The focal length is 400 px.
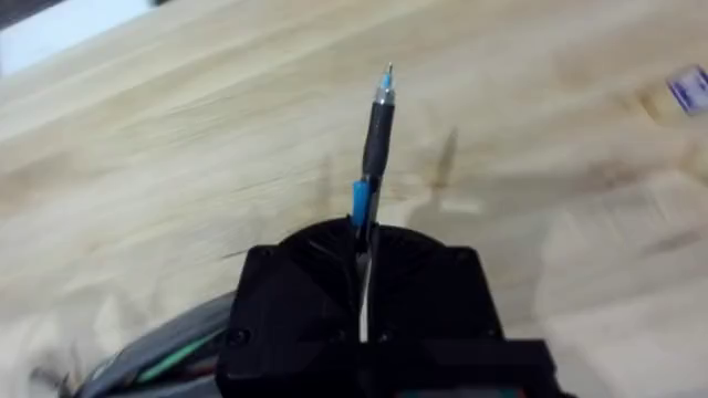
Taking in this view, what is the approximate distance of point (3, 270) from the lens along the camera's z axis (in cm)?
49.3

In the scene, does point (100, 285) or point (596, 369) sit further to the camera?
point (100, 285)

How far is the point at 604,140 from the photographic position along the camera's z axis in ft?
1.218

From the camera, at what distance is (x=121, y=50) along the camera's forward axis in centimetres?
49.3

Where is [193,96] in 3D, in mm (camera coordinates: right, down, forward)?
(-191, -111, 466)

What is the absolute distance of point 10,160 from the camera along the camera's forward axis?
1.675ft

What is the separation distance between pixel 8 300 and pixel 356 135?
18.28 inches

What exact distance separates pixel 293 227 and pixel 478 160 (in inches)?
7.79

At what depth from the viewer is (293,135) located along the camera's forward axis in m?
0.435

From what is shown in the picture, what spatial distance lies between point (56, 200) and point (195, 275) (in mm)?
210

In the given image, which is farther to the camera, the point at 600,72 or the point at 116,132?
the point at 116,132

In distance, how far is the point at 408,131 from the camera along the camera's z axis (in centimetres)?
40.9

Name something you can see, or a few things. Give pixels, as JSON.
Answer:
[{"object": "pen", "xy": [374, 144]}]

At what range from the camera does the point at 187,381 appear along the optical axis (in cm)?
35.1

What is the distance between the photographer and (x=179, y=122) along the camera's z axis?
46.6 cm

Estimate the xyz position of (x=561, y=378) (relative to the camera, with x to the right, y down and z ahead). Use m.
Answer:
(0.178, 0.163, 0.354)

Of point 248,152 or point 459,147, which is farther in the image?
point 248,152

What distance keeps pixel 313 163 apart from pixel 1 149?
0.418 metres
